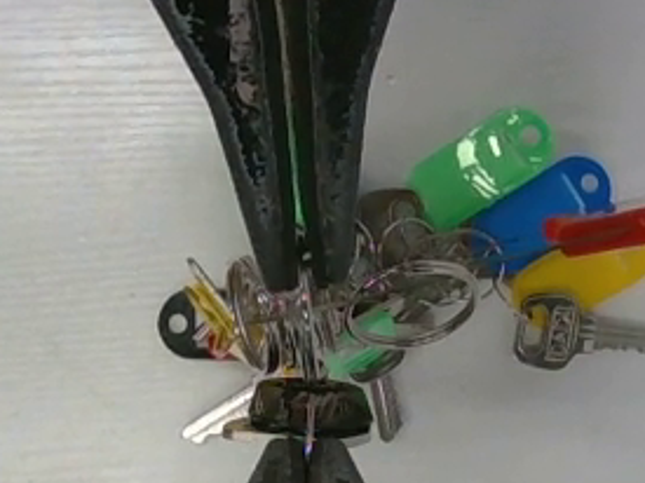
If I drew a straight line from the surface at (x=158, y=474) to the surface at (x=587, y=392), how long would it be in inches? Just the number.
5.4
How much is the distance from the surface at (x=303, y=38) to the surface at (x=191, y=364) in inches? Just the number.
7.7
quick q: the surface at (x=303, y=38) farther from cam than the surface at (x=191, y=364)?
no
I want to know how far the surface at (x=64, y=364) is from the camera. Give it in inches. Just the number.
11.2
